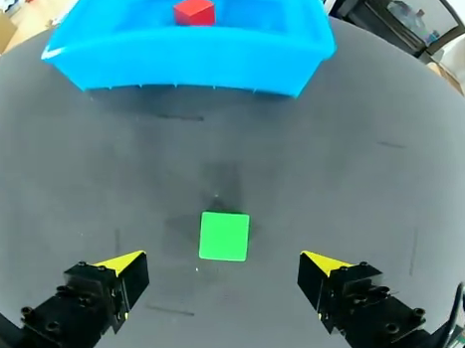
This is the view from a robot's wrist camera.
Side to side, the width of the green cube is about 1.1 in.
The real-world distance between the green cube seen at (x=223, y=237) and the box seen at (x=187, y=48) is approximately 4.8 in.
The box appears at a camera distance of 4.5 in.
